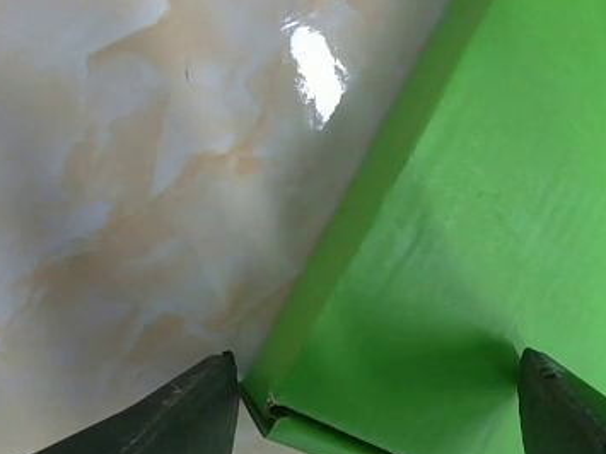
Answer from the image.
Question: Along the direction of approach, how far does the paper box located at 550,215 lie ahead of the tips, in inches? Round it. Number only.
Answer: 1

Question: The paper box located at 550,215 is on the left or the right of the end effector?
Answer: right

